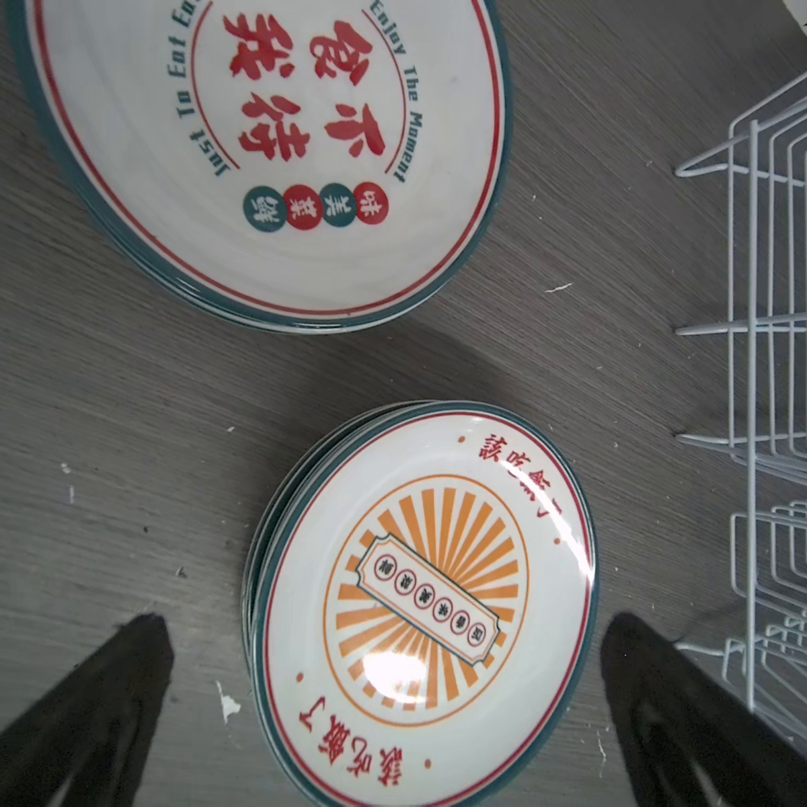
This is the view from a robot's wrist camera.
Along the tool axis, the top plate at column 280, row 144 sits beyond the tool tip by 153 millimeters.
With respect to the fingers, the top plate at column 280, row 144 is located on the left.
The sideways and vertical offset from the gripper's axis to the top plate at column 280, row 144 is 40 millimeters to the left and 88 millimeters up.
